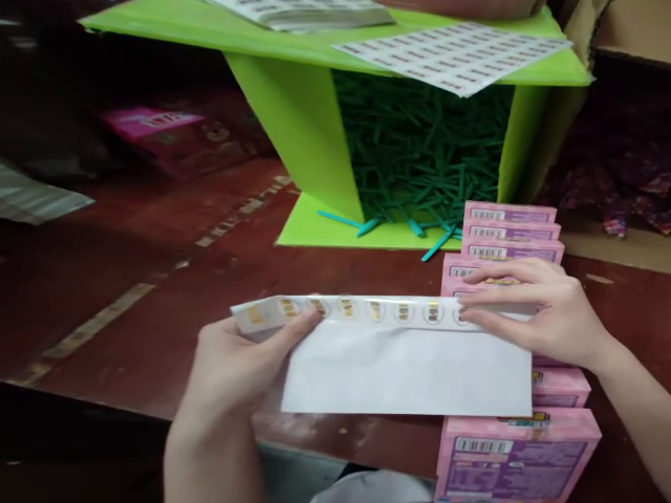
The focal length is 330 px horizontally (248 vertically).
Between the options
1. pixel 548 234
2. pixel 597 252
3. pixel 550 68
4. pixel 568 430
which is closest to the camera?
pixel 568 430

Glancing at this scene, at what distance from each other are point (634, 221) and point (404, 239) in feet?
1.536

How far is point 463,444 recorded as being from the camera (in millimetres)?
250

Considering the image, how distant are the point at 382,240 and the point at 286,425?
1.232ft

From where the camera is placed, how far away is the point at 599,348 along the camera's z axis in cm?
17.5

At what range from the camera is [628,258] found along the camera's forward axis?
46.4 centimetres

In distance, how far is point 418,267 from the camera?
57.5cm

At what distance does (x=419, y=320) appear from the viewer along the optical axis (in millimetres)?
258

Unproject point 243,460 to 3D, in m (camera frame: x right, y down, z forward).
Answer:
(-0.067, 0.214, 0.301)

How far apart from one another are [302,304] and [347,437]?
264 mm

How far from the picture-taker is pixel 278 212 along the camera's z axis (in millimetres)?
735

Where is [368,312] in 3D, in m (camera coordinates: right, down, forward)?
(0.023, 0.063, 0.276)

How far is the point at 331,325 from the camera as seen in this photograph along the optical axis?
0.964ft

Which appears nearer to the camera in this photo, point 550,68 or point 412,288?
point 550,68

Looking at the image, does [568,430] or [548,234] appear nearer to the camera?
[568,430]

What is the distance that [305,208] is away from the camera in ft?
2.369

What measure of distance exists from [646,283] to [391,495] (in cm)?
56.7

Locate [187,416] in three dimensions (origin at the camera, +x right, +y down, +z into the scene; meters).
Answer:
(-0.091, 0.147, 0.279)

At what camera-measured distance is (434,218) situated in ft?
2.056

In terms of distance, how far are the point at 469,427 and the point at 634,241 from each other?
0.550 metres

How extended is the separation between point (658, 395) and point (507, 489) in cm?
20.3

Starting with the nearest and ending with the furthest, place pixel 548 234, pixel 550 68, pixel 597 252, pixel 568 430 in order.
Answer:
1. pixel 568 430
2. pixel 550 68
3. pixel 548 234
4. pixel 597 252
